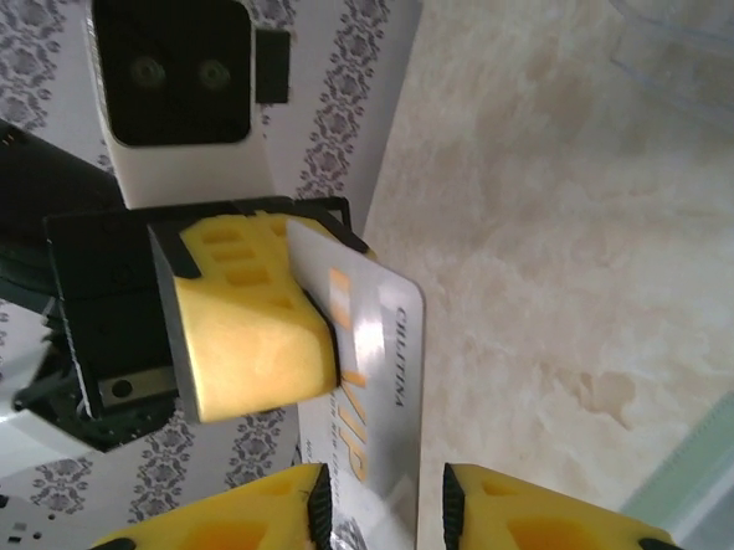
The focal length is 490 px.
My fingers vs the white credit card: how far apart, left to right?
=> left: 0.5 cm
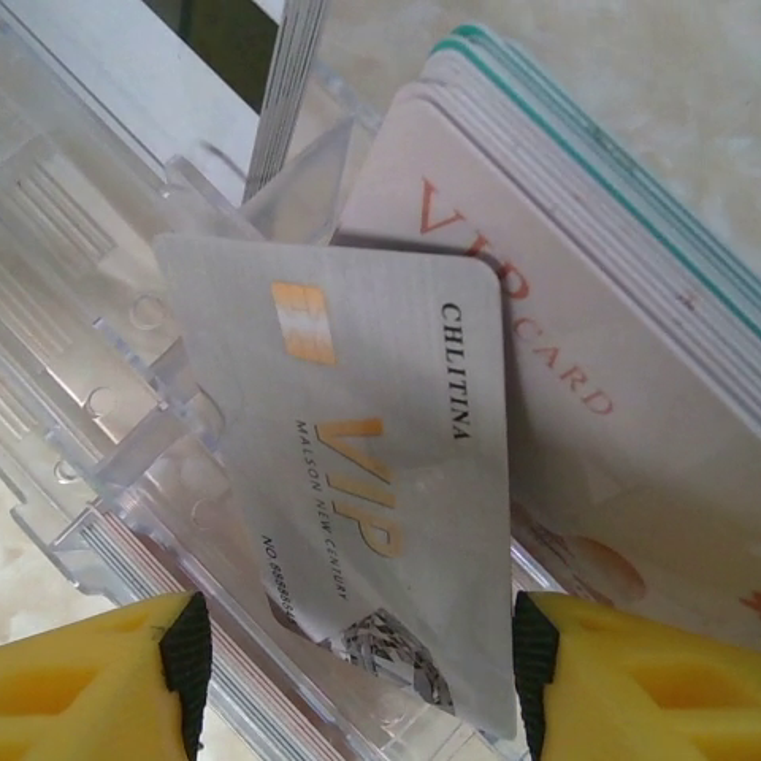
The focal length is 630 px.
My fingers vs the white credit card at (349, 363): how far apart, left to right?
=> left: 0.2 cm
